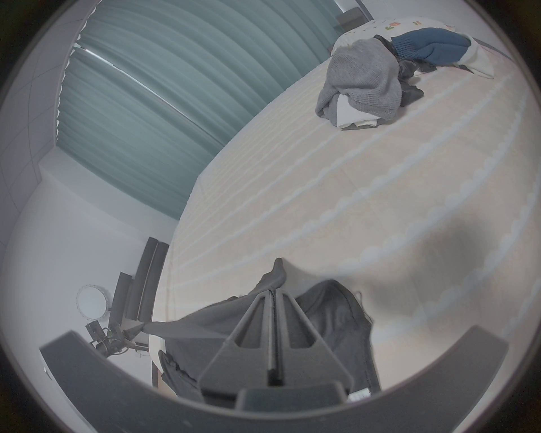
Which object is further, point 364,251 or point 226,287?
point 226,287

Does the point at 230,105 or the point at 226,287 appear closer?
the point at 226,287

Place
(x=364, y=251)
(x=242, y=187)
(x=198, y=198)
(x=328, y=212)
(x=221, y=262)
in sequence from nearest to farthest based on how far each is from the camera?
(x=364, y=251) < (x=328, y=212) < (x=221, y=262) < (x=242, y=187) < (x=198, y=198)

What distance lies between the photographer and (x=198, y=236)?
21.14 inches

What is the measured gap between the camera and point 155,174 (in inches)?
62.03

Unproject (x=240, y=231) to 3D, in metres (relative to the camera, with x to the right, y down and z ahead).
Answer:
(-0.071, 0.034, 0.342)

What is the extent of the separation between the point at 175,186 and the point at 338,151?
7.012 feet

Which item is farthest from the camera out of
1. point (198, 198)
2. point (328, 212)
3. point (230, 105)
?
point (230, 105)

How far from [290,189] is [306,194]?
0.05m

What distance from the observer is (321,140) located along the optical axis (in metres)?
0.29

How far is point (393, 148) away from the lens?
0.16 m

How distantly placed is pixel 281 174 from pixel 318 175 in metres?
0.11

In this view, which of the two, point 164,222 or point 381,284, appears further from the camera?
point 164,222

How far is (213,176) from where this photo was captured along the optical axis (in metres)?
0.86

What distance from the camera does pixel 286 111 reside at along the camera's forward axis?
1.787ft

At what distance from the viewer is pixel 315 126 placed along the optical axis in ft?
1.09

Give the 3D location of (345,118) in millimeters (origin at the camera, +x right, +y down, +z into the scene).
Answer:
(144, -189, 230)

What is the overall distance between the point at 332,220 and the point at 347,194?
45 millimetres

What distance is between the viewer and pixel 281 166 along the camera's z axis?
0.35m

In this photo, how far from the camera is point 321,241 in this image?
0.19 m

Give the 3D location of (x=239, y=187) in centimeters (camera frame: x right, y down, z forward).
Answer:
(-10.1, -9.5, 46.6)

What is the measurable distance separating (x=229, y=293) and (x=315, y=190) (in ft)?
0.83

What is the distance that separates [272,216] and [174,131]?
1.62 metres
